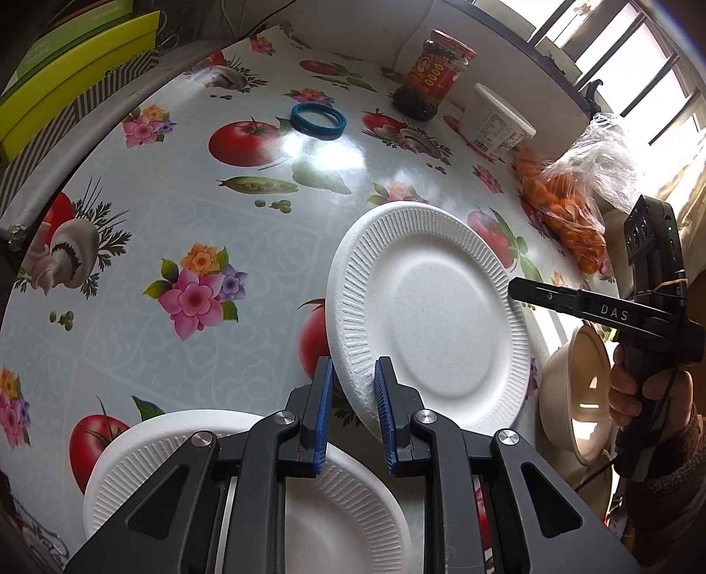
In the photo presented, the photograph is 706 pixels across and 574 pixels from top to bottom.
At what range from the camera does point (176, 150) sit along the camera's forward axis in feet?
0.529

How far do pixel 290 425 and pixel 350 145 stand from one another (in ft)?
0.781

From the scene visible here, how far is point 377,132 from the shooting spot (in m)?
0.254

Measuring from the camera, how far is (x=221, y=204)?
0.158 m

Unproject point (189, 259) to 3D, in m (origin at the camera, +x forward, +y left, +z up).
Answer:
(0.138, 0.095, 0.021)

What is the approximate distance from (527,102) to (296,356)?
0.605m

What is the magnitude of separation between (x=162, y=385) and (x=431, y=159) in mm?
316

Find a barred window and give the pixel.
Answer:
(626, 57)

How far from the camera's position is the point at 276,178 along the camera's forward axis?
0.182 meters

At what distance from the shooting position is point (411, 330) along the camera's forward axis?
6.24 inches

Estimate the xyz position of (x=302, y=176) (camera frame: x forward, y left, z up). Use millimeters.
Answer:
(190, 37, 91)

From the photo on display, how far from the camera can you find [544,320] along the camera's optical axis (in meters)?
0.232

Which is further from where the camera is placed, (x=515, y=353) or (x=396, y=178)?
(x=396, y=178)

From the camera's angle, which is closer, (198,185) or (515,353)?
(198,185)

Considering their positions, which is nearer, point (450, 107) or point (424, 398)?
point (424, 398)

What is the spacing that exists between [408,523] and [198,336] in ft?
0.533

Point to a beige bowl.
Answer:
(578,388)

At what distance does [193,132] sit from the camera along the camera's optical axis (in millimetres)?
173

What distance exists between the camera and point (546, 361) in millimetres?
210
